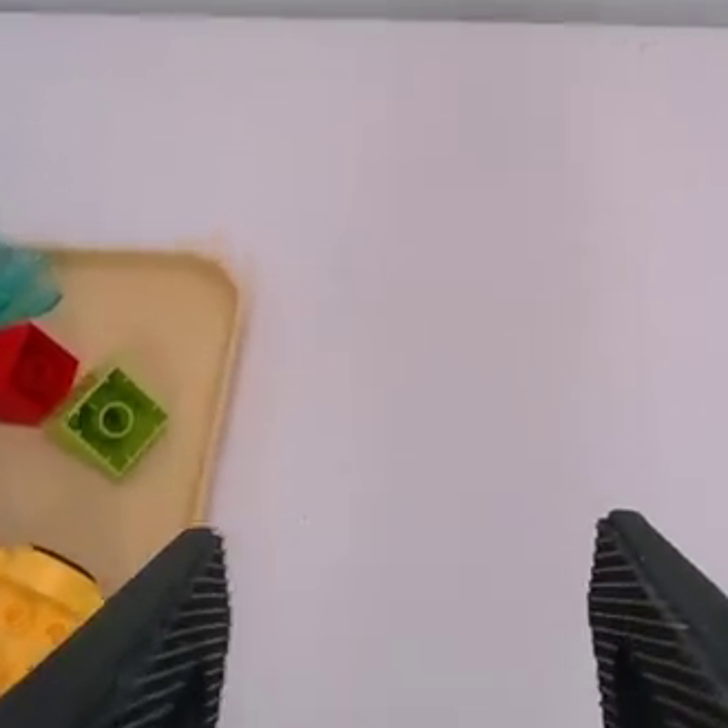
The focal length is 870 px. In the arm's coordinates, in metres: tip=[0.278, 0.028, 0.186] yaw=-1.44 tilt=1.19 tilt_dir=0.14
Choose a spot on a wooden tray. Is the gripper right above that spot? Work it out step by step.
Wooden tray: pixel (156, 295)
Going straight down, the gripper lands: below the image
Gap right in the image: about -0.120 m
Gap up in the image: about 0.213 m
Image right, in the arm's axes = (cos(yaw), sin(yaw)) = (cos(-1.44), sin(-1.44)) = (0.130, -0.991)
Image up, in the arm's axes = (-sin(yaw), cos(yaw)) = (0.991, 0.130)
Move = gap right * image right + gap up * image up = -0.120 * (0.130, -0.991) + 0.213 * (0.991, 0.130) = (0.195, 0.147) m
New position = tip + move = (0.278, 0.028) + (0.195, 0.147) = (0.473, 0.175) m
Distance to move = sqrt(0.195^2 + 0.147^2) = 0.244 m
Lined up (within 0.02 m)? 0.244 >= 0.02, so no
